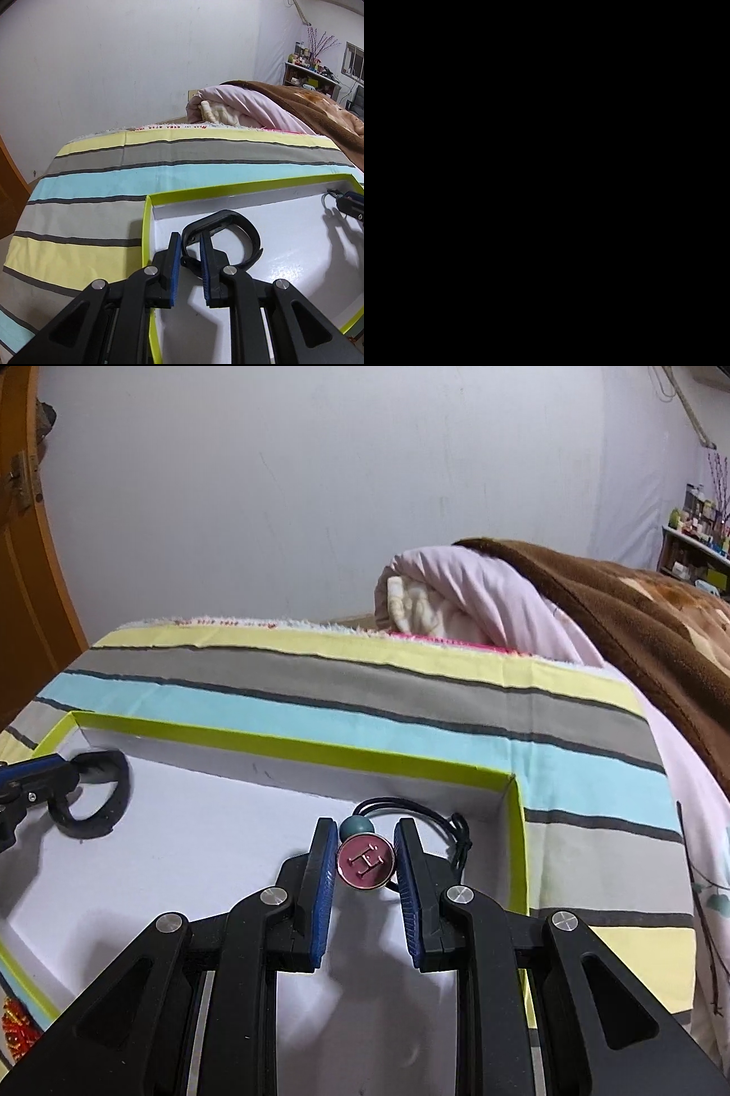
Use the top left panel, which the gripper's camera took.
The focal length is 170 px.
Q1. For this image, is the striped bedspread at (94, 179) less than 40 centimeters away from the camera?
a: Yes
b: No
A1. a

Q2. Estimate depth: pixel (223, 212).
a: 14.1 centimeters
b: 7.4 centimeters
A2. a

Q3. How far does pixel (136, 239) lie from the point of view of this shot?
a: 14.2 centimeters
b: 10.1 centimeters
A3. a

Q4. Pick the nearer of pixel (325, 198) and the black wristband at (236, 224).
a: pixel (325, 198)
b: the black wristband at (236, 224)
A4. b

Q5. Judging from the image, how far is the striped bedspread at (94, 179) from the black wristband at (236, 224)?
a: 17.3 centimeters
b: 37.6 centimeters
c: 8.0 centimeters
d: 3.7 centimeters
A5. a

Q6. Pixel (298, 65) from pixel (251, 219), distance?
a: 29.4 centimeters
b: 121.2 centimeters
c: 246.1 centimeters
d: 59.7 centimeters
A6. c

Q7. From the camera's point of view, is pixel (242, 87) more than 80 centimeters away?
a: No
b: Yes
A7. a

